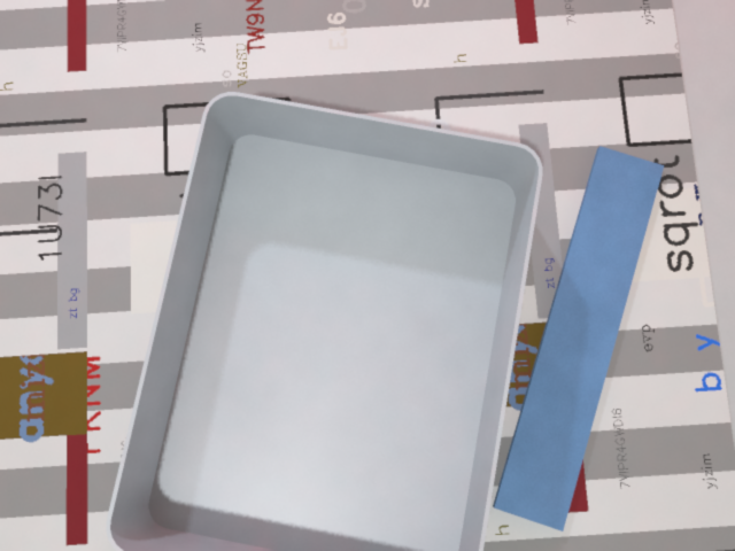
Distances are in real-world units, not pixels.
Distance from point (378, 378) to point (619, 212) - 5.8 inches
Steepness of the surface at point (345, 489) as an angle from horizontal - 0 deg
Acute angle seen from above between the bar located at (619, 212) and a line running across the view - 72 deg
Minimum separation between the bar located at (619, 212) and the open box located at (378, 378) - 0.4 inches
